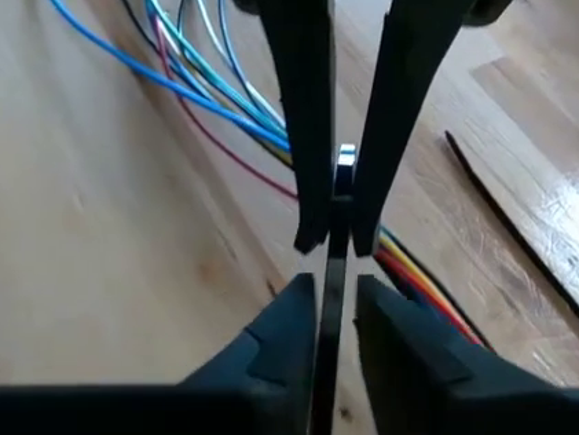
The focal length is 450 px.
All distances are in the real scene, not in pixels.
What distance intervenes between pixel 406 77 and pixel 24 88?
147mm

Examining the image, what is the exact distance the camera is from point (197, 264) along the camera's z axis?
156 millimetres

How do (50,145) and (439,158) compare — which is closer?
(50,145)

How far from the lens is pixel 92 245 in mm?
149

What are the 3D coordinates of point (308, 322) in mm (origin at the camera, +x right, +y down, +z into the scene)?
(3, 18, 77)

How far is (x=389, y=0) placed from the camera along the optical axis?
267 mm

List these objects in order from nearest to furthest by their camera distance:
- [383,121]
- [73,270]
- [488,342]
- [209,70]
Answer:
[383,121], [73,270], [488,342], [209,70]

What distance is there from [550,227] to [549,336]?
5.8 cm

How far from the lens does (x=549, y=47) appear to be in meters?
0.30

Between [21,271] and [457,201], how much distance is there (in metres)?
0.18

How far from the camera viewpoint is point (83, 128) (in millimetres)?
168

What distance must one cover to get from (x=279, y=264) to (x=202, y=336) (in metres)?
0.04

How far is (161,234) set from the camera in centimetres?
15.7

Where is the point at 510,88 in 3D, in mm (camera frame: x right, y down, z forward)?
(131, -76, 261)

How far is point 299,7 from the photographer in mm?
94

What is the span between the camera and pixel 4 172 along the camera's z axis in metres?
0.15

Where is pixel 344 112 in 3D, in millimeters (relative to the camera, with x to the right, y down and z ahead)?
(26, -50, 213)

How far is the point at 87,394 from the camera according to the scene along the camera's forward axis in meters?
0.03

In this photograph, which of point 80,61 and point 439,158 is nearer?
point 80,61

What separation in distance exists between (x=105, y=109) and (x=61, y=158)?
2.8 centimetres

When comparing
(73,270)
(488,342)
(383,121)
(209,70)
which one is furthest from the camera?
(209,70)

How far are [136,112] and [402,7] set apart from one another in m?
0.12
